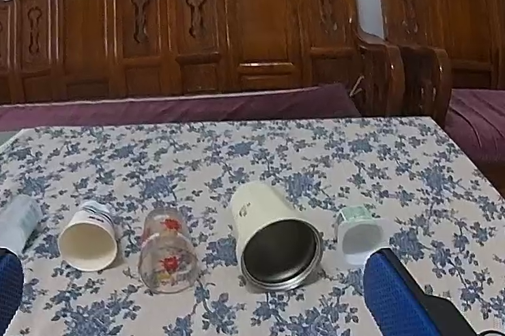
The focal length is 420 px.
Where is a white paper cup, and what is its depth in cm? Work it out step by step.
Location: (87, 242)
Edges: (68, 222), (116, 255)
Size in the image = sqrt((116 - 68)^2 + (255 - 222)^2) = 58 px
True size ≈ 7.1 cm
Depth = focal length * true size / size in the image = 420 * 7.1 / 58 = 51.4 cm
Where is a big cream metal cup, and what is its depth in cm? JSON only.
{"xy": [280, 248], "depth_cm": 45.9}
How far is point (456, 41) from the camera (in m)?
1.339
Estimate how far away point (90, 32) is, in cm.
163.9
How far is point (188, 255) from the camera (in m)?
0.447
